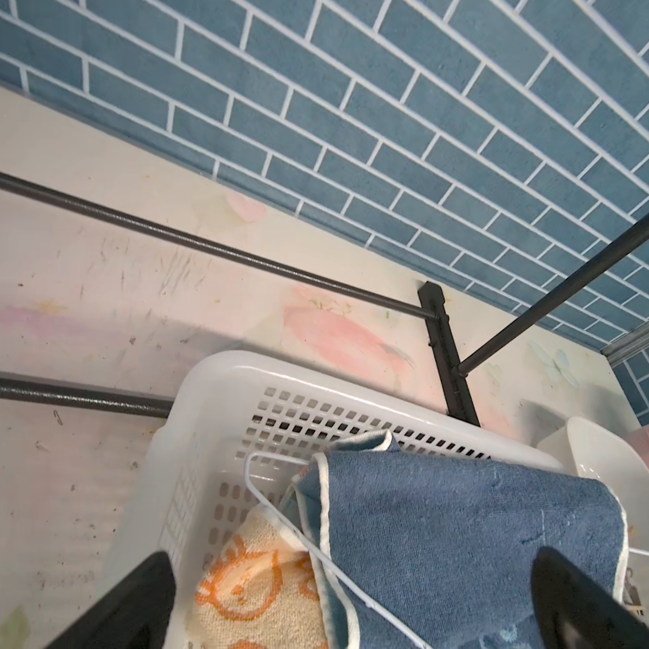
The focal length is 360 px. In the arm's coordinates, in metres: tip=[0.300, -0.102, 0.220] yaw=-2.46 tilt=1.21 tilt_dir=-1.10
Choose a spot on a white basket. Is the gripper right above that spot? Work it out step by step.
White basket: at (237, 371)
Going straight down, the gripper lands at: (218, 612)
Error right in the picture ≈ -0.024 m, ignoring height (the point only appears right of the landing spot because of the viewpoint)
Error up in the picture ≈ 0.111 m
Picture right, in the arm's axes = (cos(yaw), sin(yaw)) = (cos(-2.46), sin(-2.46)) = (-0.777, -0.630)
Picture up, in the arm's axes = (-sin(yaw), cos(yaw)) = (0.630, -0.777)
Move = error right · picture right + error up · picture up = -0.024 · (-0.777, -0.630) + 0.111 · (0.630, -0.777) = (0.089, -0.071) m
New position = tip + move = (0.300, -0.102) + (0.089, -0.071) = (0.389, -0.173) m
Distance to move = √(0.089² + (-0.071)²) = 0.114 m
Lined up (within 0.02 m)? 0.114 ≥ 0.02, so no
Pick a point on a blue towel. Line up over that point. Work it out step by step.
Blue towel: at (450, 522)
Going straight down, the gripper lands at: (218, 612)
Error right in the picture ≈ 0.142 m
Error up in the picture ≈ 0.052 m
Picture right, in the arm's axes = (cos(yaw), sin(yaw)) = (cos(-2.46), sin(-2.46)) = (-0.777, -0.630)
Picture up, in the arm's axes = (-sin(yaw), cos(yaw)) = (0.630, -0.777)
Move = error right · picture right + error up · picture up = 0.142 · (-0.777, -0.630) + 0.052 · (0.630, -0.777) = (-0.078, -0.130) m
New position = tip + move = (0.300, -0.102) + (-0.078, -0.130) = (0.222, -0.232) m
Distance to move = √((-0.078)² + (-0.130)²) = 0.152 m
Lined up before moving (within 0.02 m)? 0.152 ≥ 0.02, so no
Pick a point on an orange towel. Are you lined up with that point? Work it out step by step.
Orange towel: at (250, 583)
Going straight down, the gripper lands at: (218, 612)
Error right in the picture ≈ 0.015 m
Error up in the picture ≈ 0.014 m
Picture right, in the arm's axes = (cos(yaw), sin(yaw)) = (cos(-2.46), sin(-2.46)) = (-0.777, -0.630)
Picture up, in the arm's axes = (-sin(yaw), cos(yaw)) = (0.630, -0.777)
Move = error right · picture right + error up · picture up = 0.015 · (-0.777, -0.630) + 0.014 · (0.630, -0.777) = (-0.003, -0.020) m
New position = tip + move = (0.300, -0.102) + (-0.003, -0.020) = (0.297, -0.122) m
Distance to move = √((-0.003)² + (-0.020)²) = 0.02022 m
Lined up (within 0.02 m)? 0.02022 ≥ 0.02, so no
